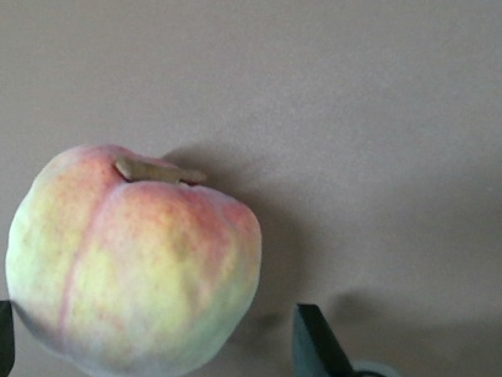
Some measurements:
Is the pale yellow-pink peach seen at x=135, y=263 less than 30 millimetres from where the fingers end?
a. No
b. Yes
a. No
